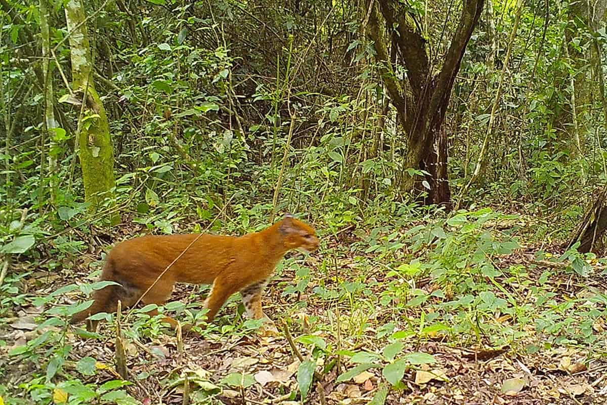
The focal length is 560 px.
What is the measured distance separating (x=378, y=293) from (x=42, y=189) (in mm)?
2576

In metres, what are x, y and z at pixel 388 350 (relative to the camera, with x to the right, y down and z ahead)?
(0.35, 0.61, 2.29)

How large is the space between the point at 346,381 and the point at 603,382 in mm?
1289

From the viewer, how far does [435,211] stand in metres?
5.38

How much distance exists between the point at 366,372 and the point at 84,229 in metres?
2.92

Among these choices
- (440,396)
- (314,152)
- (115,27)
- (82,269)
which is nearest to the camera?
(440,396)

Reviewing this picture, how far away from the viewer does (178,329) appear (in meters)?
2.76

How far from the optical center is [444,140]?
6.92 m

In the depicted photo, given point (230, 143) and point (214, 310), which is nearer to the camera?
point (214, 310)

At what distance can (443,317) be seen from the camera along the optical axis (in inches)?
136

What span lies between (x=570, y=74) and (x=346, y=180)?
3029mm

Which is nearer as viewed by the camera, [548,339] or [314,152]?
[548,339]

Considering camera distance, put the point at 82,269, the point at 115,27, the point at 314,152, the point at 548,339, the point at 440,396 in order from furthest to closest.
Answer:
the point at 115,27 > the point at 314,152 > the point at 82,269 > the point at 548,339 > the point at 440,396

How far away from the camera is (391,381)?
85.1 inches

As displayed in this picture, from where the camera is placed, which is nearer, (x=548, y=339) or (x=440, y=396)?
(x=440, y=396)

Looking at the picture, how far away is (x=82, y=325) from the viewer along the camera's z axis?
3.35 meters

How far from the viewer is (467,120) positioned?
8.48m

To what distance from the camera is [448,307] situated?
338 centimetres

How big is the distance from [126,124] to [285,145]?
255 centimetres

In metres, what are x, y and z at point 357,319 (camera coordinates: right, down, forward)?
(0.34, 0.73, 3.50)

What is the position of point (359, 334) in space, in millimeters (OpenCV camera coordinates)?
(307, 720, 3031)

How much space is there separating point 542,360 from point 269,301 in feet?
6.69

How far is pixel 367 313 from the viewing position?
11.9ft
